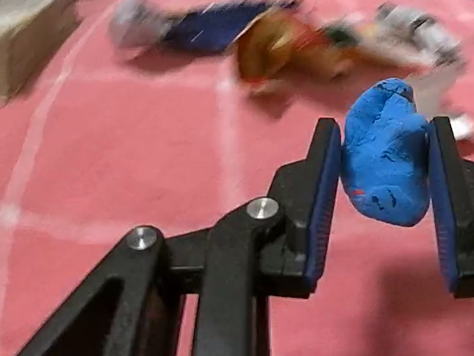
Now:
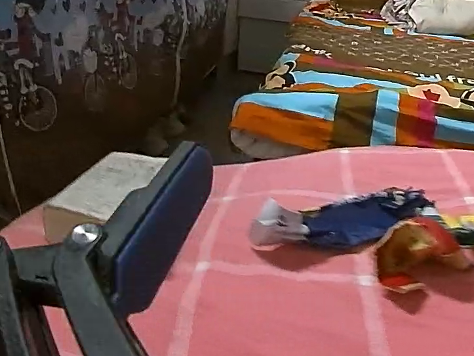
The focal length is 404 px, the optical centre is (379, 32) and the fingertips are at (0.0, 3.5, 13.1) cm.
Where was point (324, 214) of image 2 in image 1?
[192, 20]
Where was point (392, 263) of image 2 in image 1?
[255, 68]
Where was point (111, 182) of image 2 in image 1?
out of view
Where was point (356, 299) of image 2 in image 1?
[212, 104]
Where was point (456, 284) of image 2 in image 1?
[324, 94]
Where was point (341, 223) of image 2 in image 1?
[209, 28]
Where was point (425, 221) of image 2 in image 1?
[287, 16]
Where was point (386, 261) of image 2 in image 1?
[248, 64]
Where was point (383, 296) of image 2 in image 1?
[242, 101]
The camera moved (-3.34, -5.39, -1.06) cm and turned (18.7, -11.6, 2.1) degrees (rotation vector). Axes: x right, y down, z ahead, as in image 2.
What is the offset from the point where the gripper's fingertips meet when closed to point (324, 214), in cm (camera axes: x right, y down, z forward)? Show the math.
Match in image 1: (192, 20)
Lens distortion: too large to triangulate
Estimated depth ~ 27.5 cm
Right of the camera ~ -4.0 cm
Down from the camera ~ 13.4 cm
Offset = (right, down, depth) - fingertips = (-4.0, 13.4, 27.5) - (0.0, 3.5, 13.1) = (-4.0, 9.9, 14.4) cm
Between the fingers? no
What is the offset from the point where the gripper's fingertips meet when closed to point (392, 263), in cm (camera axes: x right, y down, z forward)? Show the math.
Match in image 1: (255, 68)
Lens distortion: too large to triangulate
Estimated depth ~ 22.4 cm
Right of the camera ~ 0.8 cm
Down from the camera ~ 14.5 cm
Offset = (right, down, depth) - fingertips = (0.8, 14.5, 22.4) - (0.0, 3.5, 13.1) = (0.8, 11.0, 9.3) cm
Between the fingers? no
